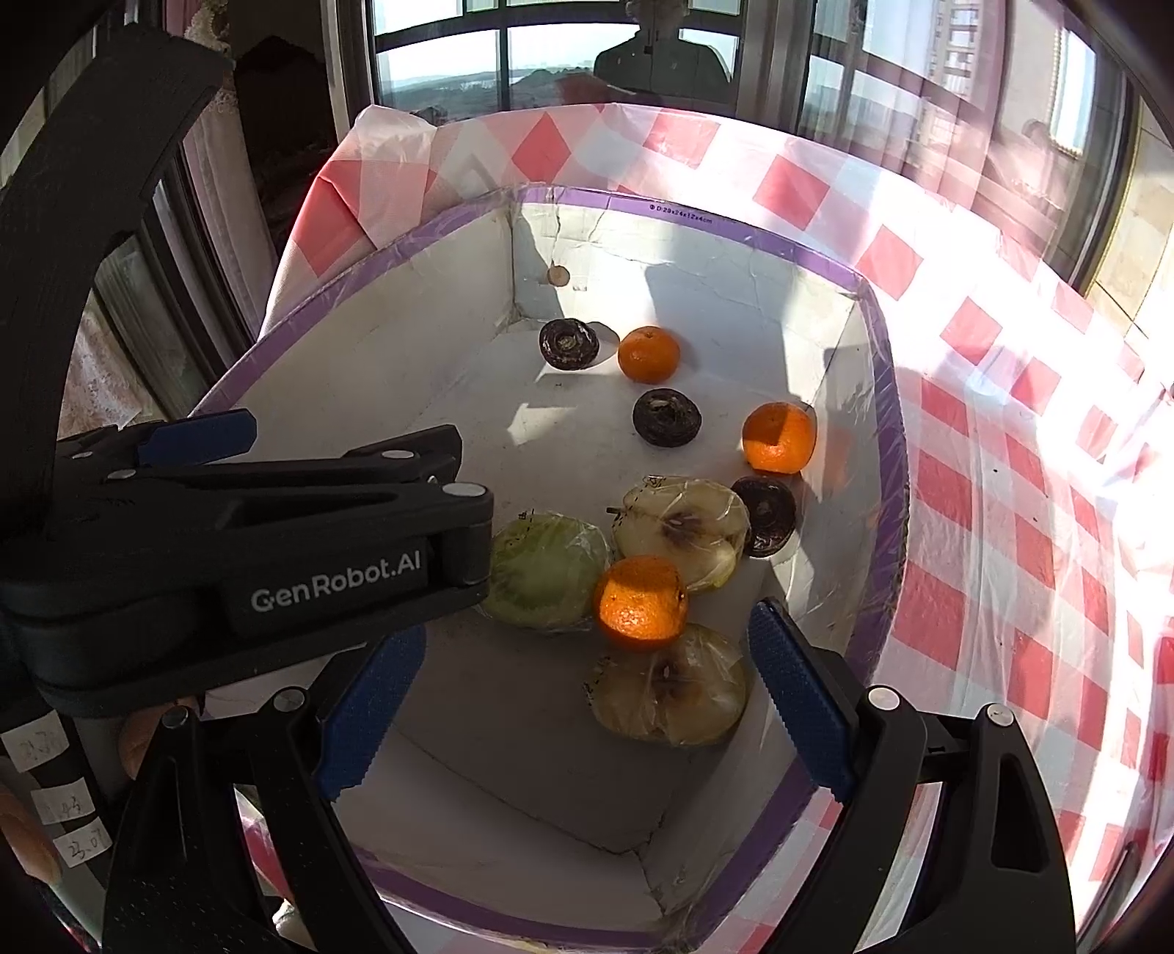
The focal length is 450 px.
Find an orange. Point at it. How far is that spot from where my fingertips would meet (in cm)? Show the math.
Where the fingertips would meet: pixel (592, 613), depth ≈ 12.9 cm
Orange: pixel (642, 601), depth ≈ 16.4 cm
Forward = object depth − fingertip depth = 16.4 − 12.9 = 3.5 cm
Right of the fingertips ≈ 1.9 cm
Down from the fingertips ≈ 0.5 cm
Straight-line distance = √(forward² + right² + down²) = √(3.5² + 1.9² + 0.5²) = 4.0 cm
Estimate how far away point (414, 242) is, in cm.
21.9
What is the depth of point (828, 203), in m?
0.303
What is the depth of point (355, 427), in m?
0.242
